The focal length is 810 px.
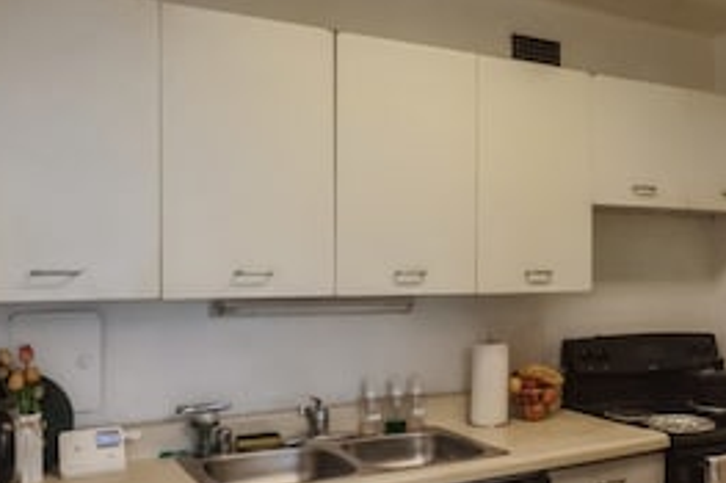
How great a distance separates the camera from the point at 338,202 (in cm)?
252

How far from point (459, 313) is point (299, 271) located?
2.66ft

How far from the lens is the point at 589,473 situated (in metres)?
2.48

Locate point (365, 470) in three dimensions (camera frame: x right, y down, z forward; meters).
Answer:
(0.02, 0.69, 2.47)

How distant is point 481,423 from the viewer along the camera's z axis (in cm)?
285

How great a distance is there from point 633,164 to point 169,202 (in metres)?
1.66

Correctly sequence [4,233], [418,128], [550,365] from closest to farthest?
[4,233] < [418,128] < [550,365]

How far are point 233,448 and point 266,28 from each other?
1.25 meters

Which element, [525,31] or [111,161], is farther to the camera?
[525,31]

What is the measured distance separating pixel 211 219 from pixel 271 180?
21 centimetres

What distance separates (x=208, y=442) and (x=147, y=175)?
2.72 feet

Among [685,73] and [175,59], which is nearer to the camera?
[175,59]

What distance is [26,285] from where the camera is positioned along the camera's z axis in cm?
220

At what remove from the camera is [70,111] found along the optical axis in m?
2.26

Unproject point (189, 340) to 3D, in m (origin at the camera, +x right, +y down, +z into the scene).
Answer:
(-0.51, 0.31, 2.70)

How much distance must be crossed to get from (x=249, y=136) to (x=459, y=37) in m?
1.04

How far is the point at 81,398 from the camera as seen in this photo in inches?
101

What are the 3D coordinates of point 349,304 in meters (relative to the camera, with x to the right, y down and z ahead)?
(-0.03, 0.22, 2.88)

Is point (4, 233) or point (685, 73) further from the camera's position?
point (685, 73)

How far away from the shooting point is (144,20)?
92.0 inches

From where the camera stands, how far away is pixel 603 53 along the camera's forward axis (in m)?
3.34

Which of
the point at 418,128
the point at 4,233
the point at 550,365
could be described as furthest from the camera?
the point at 550,365

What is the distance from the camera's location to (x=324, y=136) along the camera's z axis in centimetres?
252
